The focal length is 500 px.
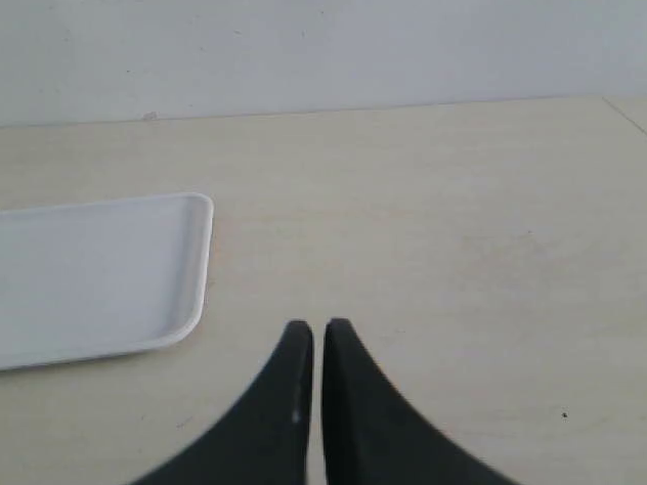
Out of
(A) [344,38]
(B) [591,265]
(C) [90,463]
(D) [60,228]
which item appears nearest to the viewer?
(C) [90,463]

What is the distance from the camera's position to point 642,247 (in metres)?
0.39

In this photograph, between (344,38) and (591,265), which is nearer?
(591,265)

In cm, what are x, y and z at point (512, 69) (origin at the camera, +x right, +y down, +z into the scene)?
(22.8, -21.0, 60.6)

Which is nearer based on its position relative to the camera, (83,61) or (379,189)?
(379,189)

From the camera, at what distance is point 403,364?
31.2 cm

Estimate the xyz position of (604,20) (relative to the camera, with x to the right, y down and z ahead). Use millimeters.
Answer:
(320, -253, 571)

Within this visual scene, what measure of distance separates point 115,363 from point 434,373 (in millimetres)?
200

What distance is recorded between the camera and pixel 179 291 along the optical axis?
378 millimetres

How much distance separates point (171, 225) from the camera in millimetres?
446

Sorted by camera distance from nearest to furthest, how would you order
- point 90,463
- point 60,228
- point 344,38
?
1. point 90,463
2. point 60,228
3. point 344,38

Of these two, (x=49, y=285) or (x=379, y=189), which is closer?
(x=49, y=285)

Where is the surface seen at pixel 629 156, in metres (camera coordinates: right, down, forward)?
(0.301, -0.086, 0.500)

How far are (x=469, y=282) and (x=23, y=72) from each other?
57.8 centimetres

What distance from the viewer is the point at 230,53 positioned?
592 millimetres

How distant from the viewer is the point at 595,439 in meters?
0.27

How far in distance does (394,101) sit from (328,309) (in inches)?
14.46

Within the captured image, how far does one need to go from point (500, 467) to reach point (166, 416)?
0.593 feet

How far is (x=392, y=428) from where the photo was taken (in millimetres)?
75

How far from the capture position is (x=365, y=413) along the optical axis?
0.08 meters

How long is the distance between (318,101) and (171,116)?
190 millimetres

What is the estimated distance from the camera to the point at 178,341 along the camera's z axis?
33.9 cm

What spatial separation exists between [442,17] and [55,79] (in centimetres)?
46.8
